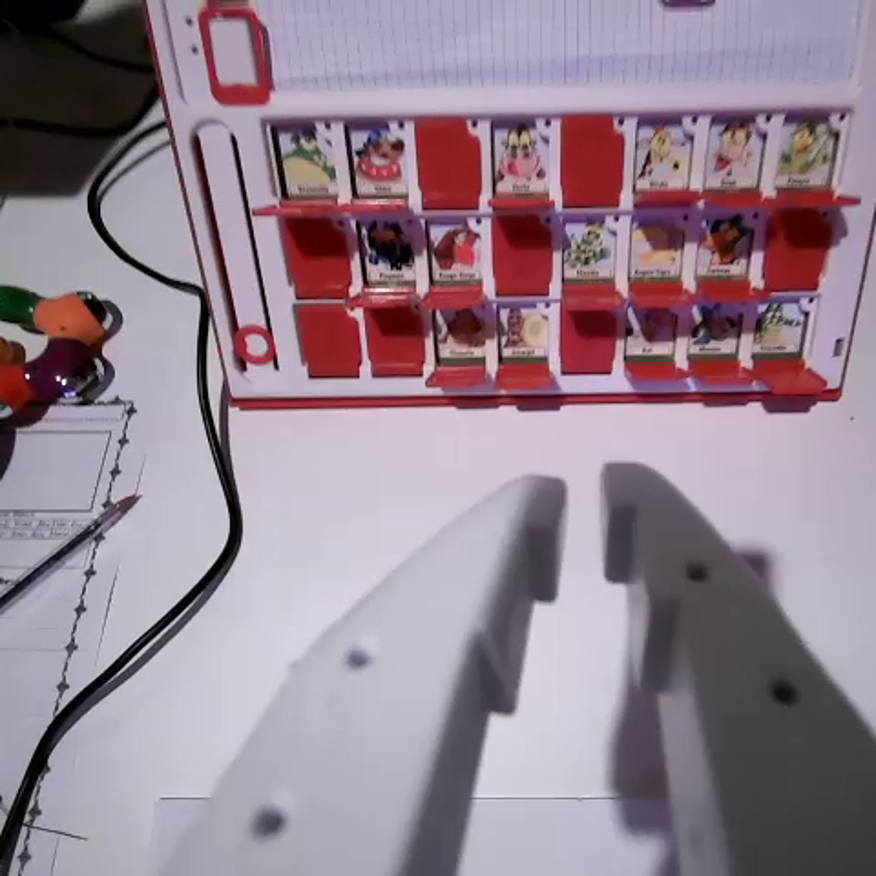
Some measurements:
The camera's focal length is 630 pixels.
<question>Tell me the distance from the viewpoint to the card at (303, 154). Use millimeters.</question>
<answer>It's roughly 274 millimeters from the lens.</answer>
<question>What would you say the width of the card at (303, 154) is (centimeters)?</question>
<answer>Somewhere near 2.4 centimeters.</answer>
